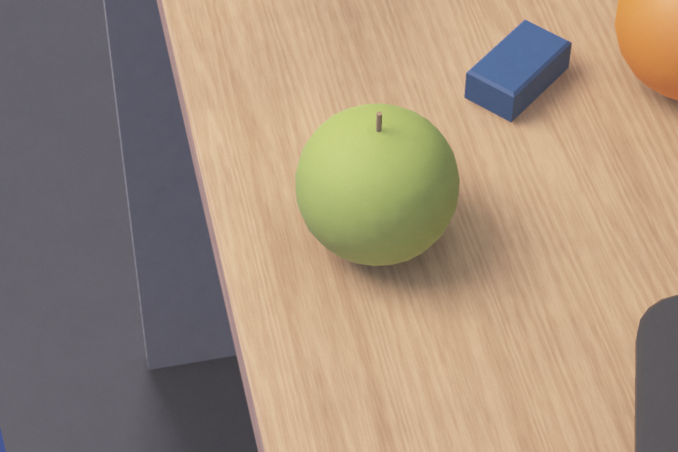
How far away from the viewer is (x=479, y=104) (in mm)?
885

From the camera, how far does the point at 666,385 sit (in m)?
0.76

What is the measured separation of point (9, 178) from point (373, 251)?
1299 millimetres

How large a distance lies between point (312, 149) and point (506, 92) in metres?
0.13

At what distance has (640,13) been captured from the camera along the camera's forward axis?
0.85 m

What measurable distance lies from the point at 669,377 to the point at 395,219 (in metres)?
0.13

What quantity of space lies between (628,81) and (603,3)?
0.199 feet

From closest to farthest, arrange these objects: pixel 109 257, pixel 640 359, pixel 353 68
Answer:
pixel 640 359 → pixel 353 68 → pixel 109 257

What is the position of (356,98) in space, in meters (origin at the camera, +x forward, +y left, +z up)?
(0.891, -0.009, 0.063)

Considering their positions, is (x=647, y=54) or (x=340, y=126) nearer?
(x=340, y=126)

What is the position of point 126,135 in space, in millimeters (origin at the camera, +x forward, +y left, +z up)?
(1590, 188, 80)

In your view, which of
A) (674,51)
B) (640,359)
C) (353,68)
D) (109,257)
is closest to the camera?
(640,359)

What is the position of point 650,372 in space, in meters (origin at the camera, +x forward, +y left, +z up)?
(0.763, -0.133, -0.062)

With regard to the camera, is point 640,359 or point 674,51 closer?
point 640,359

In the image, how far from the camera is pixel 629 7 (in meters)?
0.86

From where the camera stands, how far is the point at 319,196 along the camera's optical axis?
0.78 metres

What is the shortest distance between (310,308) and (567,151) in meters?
0.16

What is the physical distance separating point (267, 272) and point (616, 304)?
158 mm

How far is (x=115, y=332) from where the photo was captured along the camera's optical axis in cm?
186.9

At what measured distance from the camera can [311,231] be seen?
2.622ft

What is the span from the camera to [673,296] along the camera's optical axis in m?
0.79

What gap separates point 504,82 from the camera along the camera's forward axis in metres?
0.87
